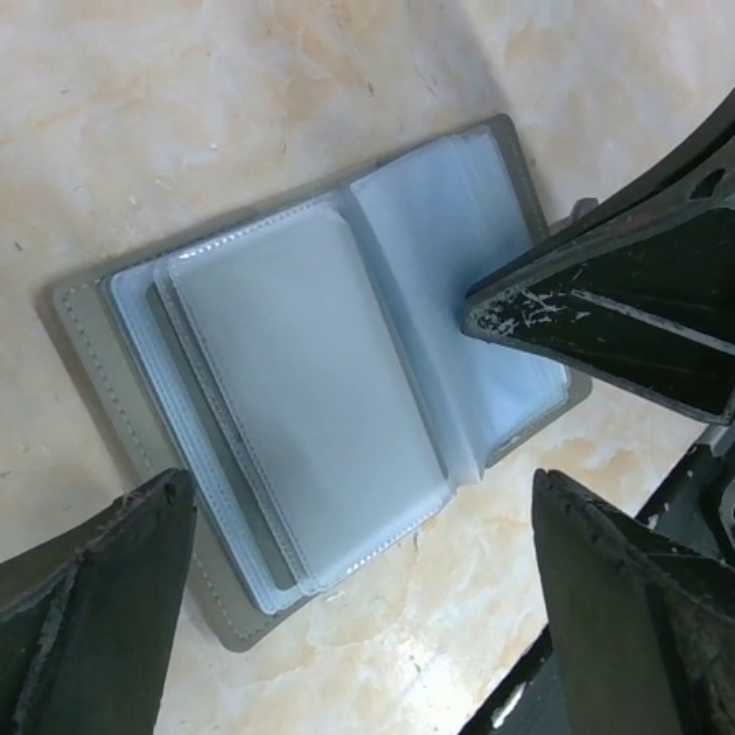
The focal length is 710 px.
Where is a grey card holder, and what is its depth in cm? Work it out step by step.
Position in the image: (284, 366)
Opposite edges: (277, 202), (403, 535)
Size in pixels = √((403 - 277)² + (535 - 202)²) = 356 px
True size ≈ 9.9 cm
Distance = focal length · true size / size in pixels = 710 · 9.9 / 356 = 19.7 cm
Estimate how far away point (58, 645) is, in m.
0.082
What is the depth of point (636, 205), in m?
0.182
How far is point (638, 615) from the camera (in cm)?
9.2
